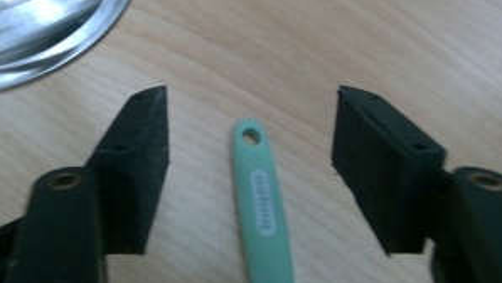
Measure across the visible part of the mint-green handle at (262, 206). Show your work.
Actual size ≈ 1.7 cm
Opposite edges: (238, 211), (282, 203)
Apparent size = √((282 − 238)² + (211 − 203)²) = 45 px
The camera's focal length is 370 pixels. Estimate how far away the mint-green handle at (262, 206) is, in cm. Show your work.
Distance from the camera = focal length × actual size ÷ apparent size = 370 × 1.7 ÷ 45 = 14.0 cm
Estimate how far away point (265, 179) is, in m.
0.145
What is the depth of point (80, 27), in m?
0.166
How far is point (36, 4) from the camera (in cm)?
16.8
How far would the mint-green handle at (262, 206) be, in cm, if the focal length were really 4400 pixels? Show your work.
Distance from the camera = focal length × actual size ÷ apparent size = 4400 × 1.7 ÷ 45 = 166.2 cm
